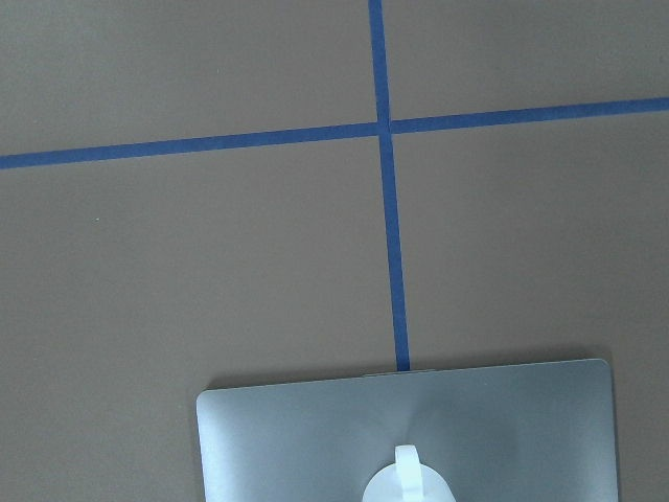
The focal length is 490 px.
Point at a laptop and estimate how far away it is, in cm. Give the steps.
Location: (315, 439)
Opposite edges: (199, 430), (615, 430)
Size in the image = 615 - 199 = 416 px
Actual size ≈ 31.0 cm
Distance = focal length · actual size / size in the image = 490 · 31.0 / 416 = 36.5 cm
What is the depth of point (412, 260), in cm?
36.7
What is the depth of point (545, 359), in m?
0.368
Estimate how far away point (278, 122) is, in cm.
36.5
